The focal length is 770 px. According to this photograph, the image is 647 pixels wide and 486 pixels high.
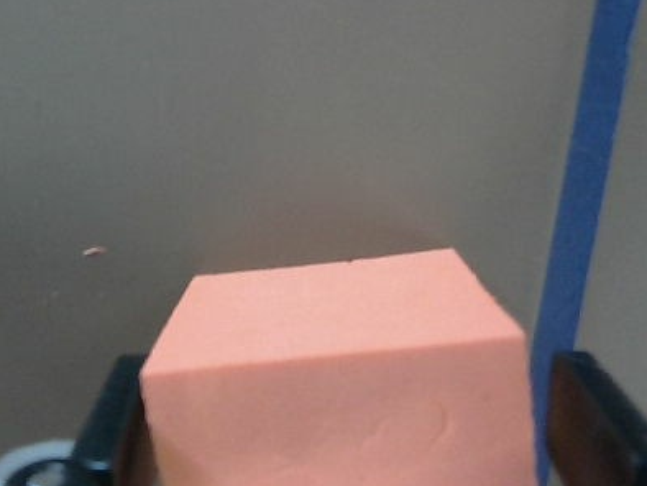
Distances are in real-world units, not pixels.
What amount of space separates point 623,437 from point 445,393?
27mm

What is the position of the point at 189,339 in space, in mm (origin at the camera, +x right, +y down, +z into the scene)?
(-24, 17, 139)

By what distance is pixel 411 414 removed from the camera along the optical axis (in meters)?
0.126

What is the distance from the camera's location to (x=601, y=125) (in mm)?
177

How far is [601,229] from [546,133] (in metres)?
0.027

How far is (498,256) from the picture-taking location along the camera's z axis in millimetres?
184

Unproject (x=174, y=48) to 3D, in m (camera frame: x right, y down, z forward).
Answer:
(-0.033, -0.044, 0.170)

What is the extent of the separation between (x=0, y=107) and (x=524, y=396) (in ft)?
0.420

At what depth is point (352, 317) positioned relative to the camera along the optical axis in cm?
14.0

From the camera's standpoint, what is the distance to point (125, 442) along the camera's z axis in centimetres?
12.4

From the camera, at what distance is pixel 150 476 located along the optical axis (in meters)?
0.144

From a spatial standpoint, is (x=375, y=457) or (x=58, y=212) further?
(x=58, y=212)

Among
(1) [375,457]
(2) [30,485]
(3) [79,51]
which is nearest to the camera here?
(2) [30,485]

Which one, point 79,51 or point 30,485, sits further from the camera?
point 79,51

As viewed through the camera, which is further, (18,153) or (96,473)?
(18,153)

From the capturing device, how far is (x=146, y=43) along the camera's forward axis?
16.9 cm

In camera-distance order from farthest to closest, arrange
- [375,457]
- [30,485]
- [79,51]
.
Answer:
[79,51] > [375,457] > [30,485]

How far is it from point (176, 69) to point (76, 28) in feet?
0.079

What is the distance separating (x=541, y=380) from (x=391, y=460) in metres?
0.077

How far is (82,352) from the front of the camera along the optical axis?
18.6cm

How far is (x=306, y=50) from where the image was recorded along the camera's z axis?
171 millimetres

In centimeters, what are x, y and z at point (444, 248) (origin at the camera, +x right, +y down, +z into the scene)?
(2.8, 0.1, 18.3)
